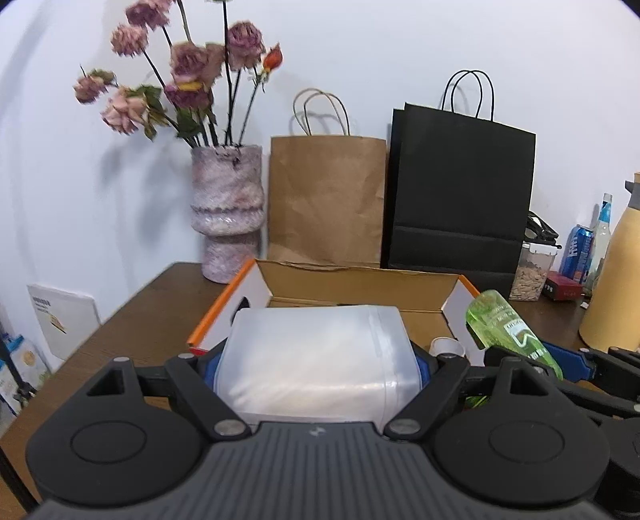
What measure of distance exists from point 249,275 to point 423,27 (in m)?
0.57

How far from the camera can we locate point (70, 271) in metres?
0.67

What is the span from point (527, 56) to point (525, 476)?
29.48 inches

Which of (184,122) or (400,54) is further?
(400,54)

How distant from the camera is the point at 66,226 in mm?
618

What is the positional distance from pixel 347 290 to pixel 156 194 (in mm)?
465

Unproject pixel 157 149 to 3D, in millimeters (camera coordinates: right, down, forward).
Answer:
(-349, -255, 542)

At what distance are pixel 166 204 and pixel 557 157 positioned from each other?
897mm

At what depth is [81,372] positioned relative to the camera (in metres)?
0.26

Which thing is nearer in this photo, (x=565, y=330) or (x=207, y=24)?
(x=565, y=330)

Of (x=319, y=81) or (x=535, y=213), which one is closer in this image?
(x=319, y=81)

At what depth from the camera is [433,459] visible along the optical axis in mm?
49

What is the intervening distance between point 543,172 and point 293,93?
562 millimetres

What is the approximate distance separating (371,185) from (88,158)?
2.248 feet

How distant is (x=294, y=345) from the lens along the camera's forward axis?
0.11 meters

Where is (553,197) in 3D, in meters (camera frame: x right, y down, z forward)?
(0.546, -0.163, 0.522)

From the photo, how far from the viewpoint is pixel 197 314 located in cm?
41.7

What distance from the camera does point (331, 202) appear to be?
0.50m

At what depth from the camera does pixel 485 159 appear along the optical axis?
413 millimetres

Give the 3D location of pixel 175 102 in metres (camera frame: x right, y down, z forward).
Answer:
(-0.196, -0.225, 0.329)

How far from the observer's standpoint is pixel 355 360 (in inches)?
4.17

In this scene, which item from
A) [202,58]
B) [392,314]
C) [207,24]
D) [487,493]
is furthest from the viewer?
[207,24]

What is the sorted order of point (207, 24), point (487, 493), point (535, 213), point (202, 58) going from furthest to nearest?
point (535, 213) → point (207, 24) → point (202, 58) → point (487, 493)
